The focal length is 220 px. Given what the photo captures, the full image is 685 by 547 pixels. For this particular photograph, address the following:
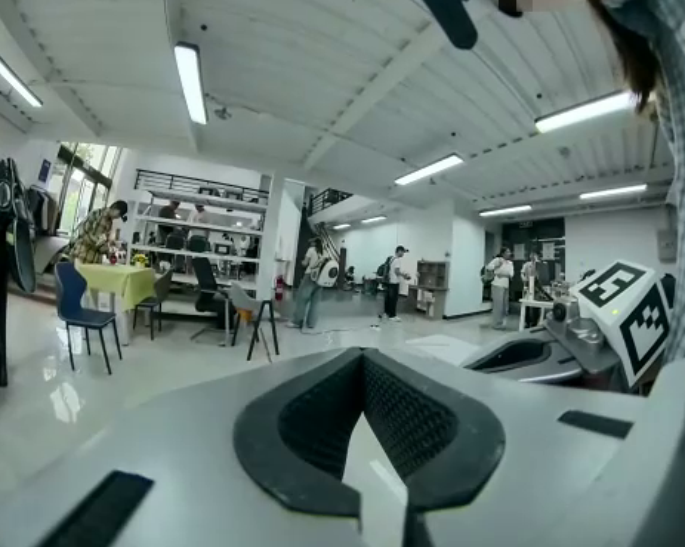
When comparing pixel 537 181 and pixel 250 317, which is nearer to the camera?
pixel 250 317

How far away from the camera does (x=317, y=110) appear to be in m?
2.225

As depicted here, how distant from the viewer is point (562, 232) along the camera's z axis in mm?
3844

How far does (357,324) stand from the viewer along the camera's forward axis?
395.3 centimetres

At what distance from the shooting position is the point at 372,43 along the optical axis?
124.9 centimetres

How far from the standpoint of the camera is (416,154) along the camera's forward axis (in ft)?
9.877

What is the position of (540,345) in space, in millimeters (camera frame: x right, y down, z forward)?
(191, 77, 171)

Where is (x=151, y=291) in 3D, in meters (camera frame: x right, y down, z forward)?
(-2.243, 0.276, 2.238)

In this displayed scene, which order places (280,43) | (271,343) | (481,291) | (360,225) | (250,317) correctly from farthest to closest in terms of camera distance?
(360,225) > (481,291) > (271,343) > (250,317) > (280,43)

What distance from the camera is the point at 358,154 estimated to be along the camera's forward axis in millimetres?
3248

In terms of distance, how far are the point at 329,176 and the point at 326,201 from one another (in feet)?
5.704

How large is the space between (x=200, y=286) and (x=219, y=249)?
0.991 m

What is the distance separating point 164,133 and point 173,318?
2863 mm

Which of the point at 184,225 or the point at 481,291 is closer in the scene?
the point at 184,225

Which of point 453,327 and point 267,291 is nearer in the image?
point 267,291

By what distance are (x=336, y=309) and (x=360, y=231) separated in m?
2.713

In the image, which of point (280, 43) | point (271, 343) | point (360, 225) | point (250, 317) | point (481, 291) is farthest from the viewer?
point (360, 225)

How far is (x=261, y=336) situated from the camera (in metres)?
2.852

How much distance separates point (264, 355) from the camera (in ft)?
7.606

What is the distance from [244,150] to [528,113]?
13.660ft

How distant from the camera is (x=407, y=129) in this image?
7.947 ft

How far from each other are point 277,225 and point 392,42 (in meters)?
3.006

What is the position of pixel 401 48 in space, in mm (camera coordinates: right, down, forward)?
(465, -1845, 1257)
